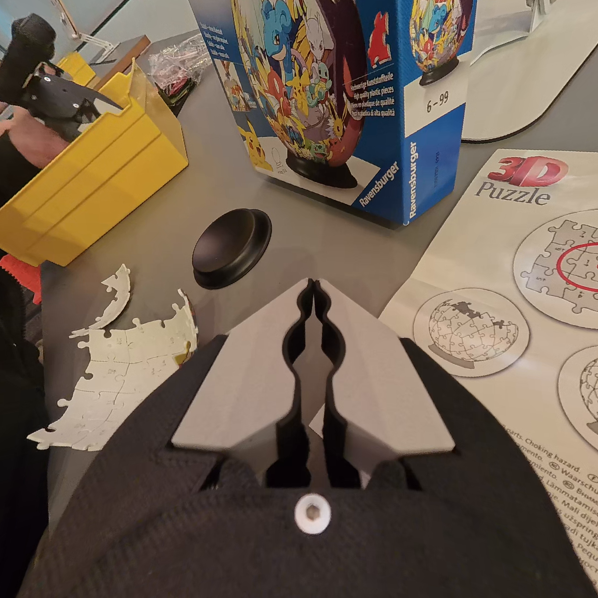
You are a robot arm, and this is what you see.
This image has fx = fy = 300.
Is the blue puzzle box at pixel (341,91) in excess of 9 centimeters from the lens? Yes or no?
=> Yes.
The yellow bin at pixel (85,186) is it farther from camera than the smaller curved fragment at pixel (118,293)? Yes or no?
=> Yes.
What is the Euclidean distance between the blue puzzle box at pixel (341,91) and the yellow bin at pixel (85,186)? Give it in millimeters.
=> 402 millimeters.
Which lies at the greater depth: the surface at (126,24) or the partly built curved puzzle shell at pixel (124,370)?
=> The surface at (126,24).
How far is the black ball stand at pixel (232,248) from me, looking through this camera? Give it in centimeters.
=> 26.3 centimeters.
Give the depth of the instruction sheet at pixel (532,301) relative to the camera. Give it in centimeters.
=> 13.5 centimeters.
